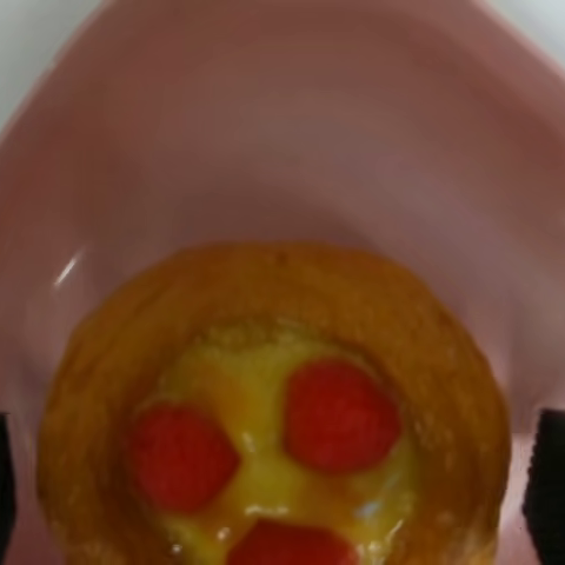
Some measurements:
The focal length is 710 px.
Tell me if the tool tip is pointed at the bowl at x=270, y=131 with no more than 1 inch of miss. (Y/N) N.
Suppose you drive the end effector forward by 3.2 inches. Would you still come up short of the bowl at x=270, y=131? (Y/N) N.
